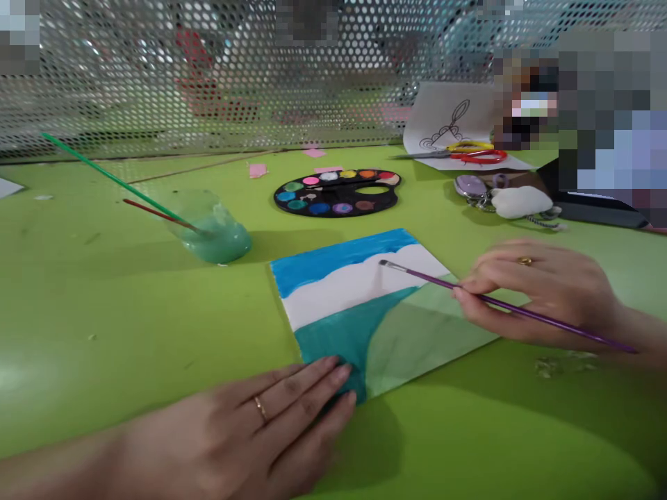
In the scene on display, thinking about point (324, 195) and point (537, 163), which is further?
point (537, 163)

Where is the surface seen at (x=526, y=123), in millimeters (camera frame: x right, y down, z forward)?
(392, -338, 424)

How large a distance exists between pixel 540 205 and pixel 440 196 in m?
0.128

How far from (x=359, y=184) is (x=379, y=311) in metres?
0.271

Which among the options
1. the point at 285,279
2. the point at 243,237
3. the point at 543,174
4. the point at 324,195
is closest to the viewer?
the point at 285,279

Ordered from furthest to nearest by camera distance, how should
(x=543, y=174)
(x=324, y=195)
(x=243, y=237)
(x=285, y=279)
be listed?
(x=543, y=174)
(x=324, y=195)
(x=243, y=237)
(x=285, y=279)

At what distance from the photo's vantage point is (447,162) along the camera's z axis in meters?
0.411

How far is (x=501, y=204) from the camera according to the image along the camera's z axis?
0.288 m

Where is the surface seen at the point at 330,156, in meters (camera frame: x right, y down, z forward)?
(-0.008, -0.249, 0.438)

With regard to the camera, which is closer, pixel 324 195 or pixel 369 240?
pixel 369 240

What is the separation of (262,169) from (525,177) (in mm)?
481

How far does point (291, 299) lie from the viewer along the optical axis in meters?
0.219

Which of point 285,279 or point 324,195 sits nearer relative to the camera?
point 285,279

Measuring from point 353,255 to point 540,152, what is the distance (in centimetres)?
49.8

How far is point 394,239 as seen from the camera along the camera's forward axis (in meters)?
0.273

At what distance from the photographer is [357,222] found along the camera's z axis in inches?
11.84

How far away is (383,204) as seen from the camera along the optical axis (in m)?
0.323

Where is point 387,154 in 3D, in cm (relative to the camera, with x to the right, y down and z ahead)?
(11.2, -26.0, 44.2)

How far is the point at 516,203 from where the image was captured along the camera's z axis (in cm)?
28.1

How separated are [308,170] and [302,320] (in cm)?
34.0

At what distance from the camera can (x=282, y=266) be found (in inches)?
9.77

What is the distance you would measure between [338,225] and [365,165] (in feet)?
0.686

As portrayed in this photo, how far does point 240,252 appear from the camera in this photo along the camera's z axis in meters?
0.261
